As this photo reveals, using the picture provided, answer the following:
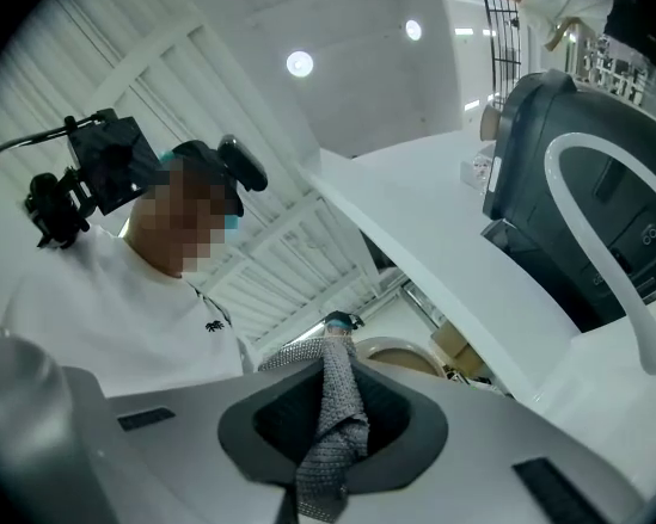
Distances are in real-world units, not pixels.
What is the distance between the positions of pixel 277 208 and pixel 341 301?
2.386 meters

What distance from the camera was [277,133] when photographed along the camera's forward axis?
1.312m

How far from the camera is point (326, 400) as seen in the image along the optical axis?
76 millimetres

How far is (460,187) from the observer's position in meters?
1.804

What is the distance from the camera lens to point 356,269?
3.267m

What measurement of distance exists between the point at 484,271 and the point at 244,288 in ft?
8.442

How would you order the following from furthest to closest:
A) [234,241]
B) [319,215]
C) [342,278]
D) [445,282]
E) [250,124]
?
[342,278] > [319,215] > [234,241] > [250,124] > [445,282]

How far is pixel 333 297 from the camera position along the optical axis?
330.6cm

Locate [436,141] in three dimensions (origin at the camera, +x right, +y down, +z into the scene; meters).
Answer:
(1.729, -1.995, 2.368)

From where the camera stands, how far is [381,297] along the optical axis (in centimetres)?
366.0

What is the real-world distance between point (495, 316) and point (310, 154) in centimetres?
161.9

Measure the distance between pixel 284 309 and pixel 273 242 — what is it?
162.1cm

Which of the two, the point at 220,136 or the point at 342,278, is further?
the point at 342,278

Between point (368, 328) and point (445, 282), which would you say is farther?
point (368, 328)

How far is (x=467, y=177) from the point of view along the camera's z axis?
1.719 metres

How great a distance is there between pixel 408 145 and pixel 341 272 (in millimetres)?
2505

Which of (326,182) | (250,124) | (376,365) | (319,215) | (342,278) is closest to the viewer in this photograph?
(376,365)

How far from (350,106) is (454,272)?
9.709 feet

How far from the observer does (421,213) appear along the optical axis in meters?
0.663

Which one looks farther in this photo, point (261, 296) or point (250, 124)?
point (261, 296)

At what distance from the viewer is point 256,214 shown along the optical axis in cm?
183.8

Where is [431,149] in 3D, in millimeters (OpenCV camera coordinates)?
(1576, -1766, 2317)

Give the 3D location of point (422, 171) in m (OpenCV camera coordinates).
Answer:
(1.281, -1.272, 2.181)
